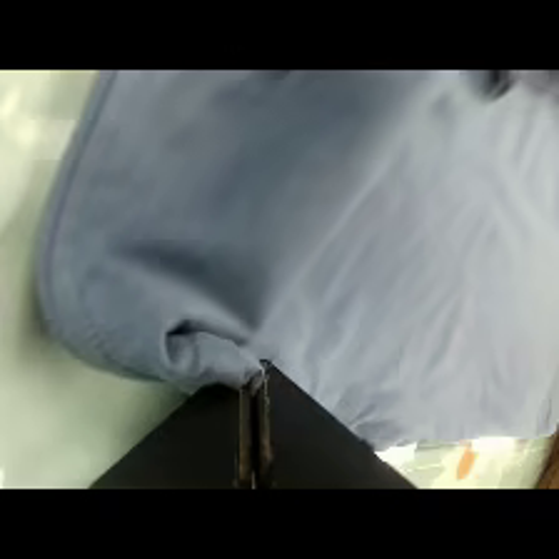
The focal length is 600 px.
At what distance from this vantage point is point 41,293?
0.159 m

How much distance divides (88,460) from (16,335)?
0.054m

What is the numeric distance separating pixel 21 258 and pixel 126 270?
2.7cm

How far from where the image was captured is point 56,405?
17.5 cm

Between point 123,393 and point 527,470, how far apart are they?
0.562 meters

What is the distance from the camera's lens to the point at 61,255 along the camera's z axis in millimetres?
157

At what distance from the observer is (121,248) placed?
0.544ft

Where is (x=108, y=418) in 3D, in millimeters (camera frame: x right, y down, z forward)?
(-48, 41, 190)

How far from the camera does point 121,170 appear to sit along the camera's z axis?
0.161m

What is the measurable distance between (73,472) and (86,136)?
0.104 meters

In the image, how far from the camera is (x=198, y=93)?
0.169 metres

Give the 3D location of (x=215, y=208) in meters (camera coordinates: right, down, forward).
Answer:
(-0.014, -0.025, 0.184)

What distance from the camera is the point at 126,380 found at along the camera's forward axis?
7.43 inches

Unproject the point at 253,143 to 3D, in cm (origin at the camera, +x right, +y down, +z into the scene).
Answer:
(-0.2, -4.5, 18.6)

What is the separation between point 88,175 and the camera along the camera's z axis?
0.156m

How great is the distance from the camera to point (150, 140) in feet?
0.538
